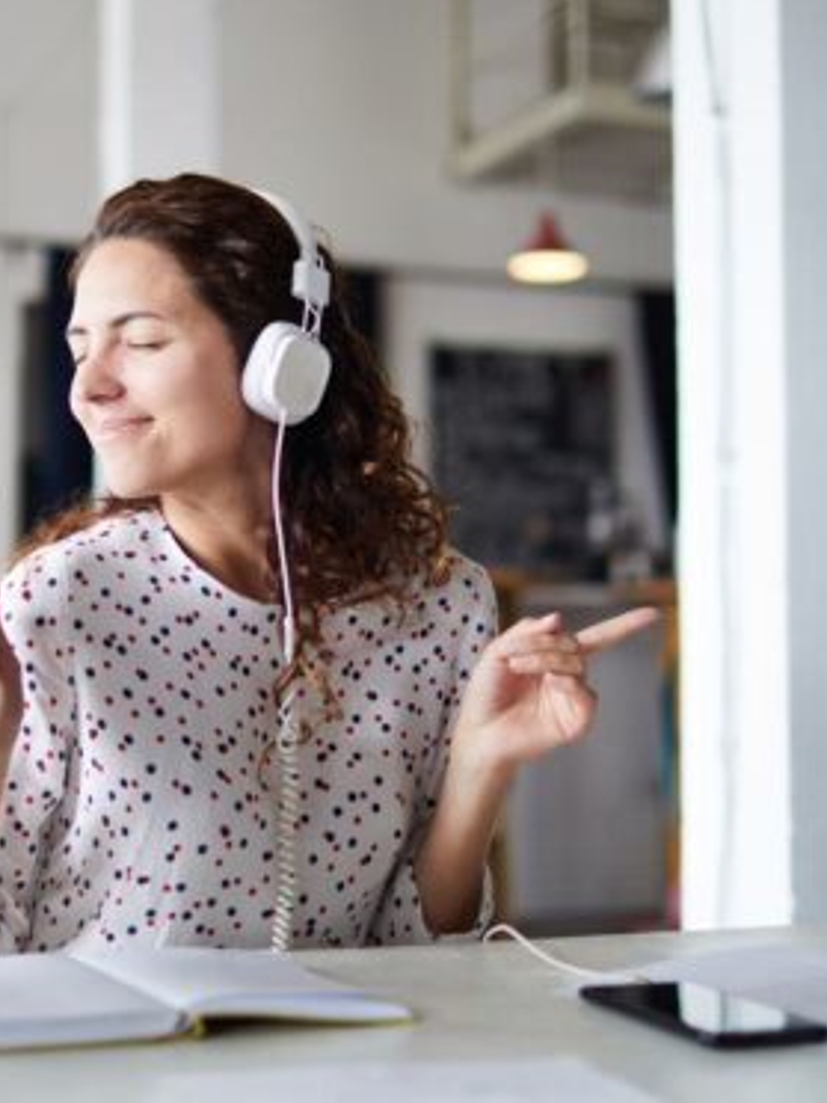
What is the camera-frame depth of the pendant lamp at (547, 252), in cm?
648.4
